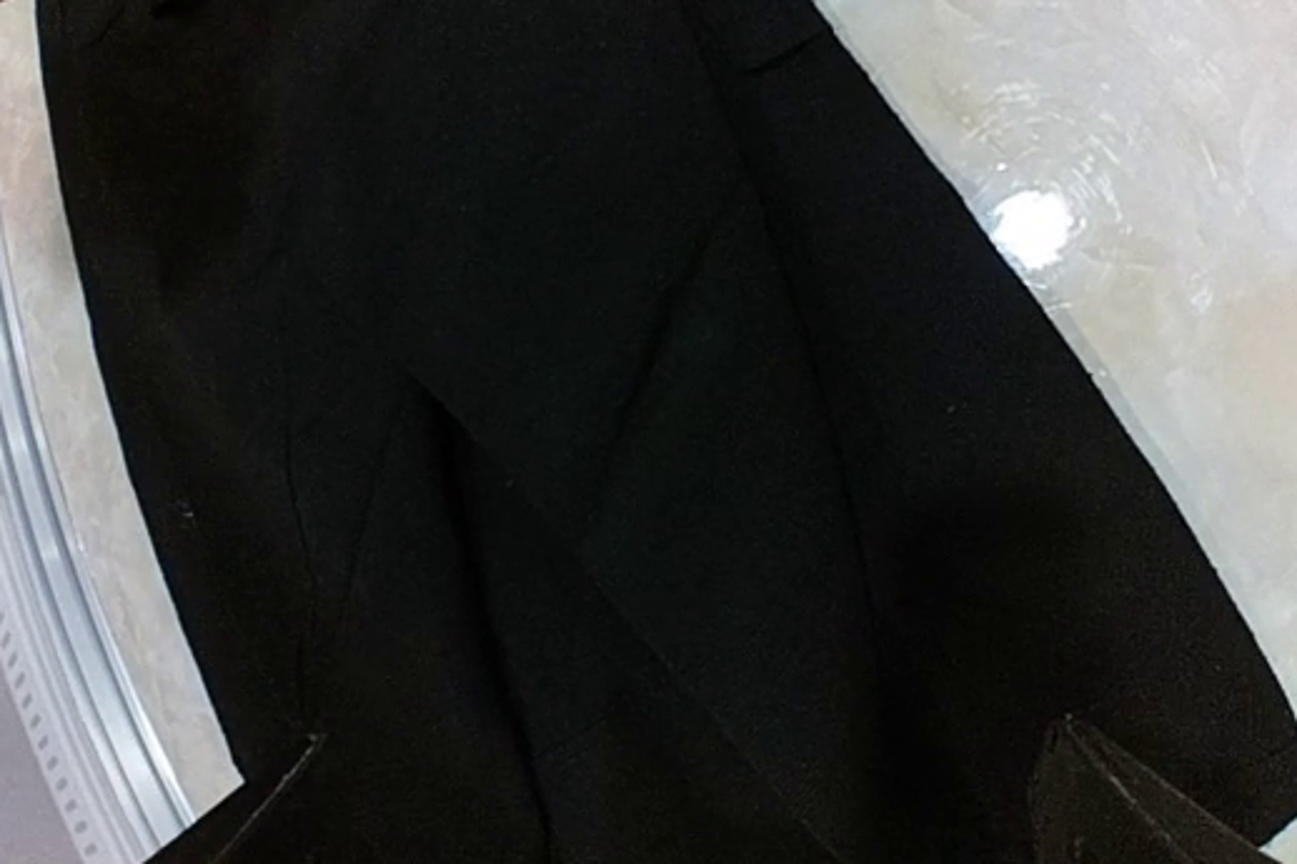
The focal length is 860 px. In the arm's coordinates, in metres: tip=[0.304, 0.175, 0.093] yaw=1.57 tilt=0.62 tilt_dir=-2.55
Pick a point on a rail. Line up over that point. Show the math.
Rail: at (3, 584)
Spot straight below the gripper: (827, 641)
Gap right in the image ≈ -0.389 m
Gap up in the image ≈ -0.036 m, after correcting for the viewing angle (in raw pixels, the point is above the landing spot)
Image right, in the arm's axes = (cos(yaw), sin(yaw)) = (cos(1.57), sin(1.57)) = (0.001, 1.000)
Image up, in the arm's axes = (-sin(yaw), cos(yaw)) = (-1.000, 0.001)
Move = gap right × image right + gap up × image up = -0.389 × (0.001, 1.000) + (-0.036) × (-1.000, 0.001) = (0.036, -0.389) m
Target = tip + move = (0.304, 0.175) + (0.036, -0.389) = (0.340, -0.214) m
Length of the move = √(0.036² + (-0.389)²) = 0.391 m
Lined up already (within 0.02 m)? 0.391 ≥ 0.02, so no
